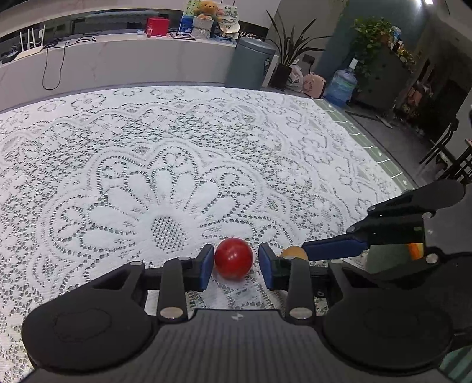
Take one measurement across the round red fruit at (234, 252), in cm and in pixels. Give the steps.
Real size ≈ 3.3 cm
Opposite edges: (229, 280), (238, 238)
Size in pixels = √((238 - 229)² + (280 - 238)²) = 43 px
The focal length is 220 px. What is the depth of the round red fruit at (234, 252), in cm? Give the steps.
Distance from the camera = focal length · real size / size in pixels = 220 · 3.3 / 43 = 16.9 cm
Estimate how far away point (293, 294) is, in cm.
7.4
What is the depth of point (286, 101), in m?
0.453
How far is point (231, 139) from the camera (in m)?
0.289
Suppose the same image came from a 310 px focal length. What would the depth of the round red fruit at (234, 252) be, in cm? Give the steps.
Distance from the camera = focal length · real size / size in pixels = 310 · 3.3 / 43 = 23.8 cm
